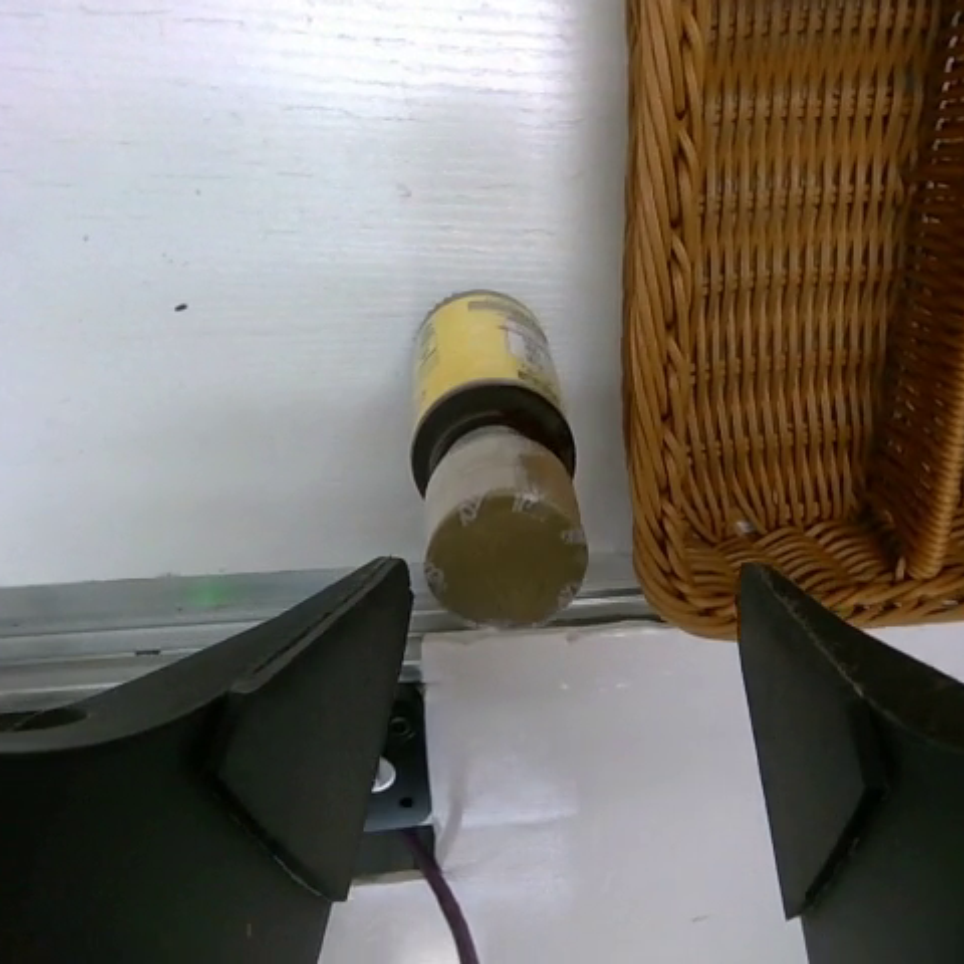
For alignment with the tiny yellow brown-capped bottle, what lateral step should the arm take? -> For the tiny yellow brown-capped bottle: 0.5 inches to the left.
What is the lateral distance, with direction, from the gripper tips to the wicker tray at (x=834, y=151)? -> Close to 3.2 inches to the right.
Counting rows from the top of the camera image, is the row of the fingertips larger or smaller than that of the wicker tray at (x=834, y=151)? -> The row number is larger for the fingertips.
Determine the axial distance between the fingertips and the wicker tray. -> It's 6.6 inches.
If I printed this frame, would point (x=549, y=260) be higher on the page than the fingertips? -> Yes.
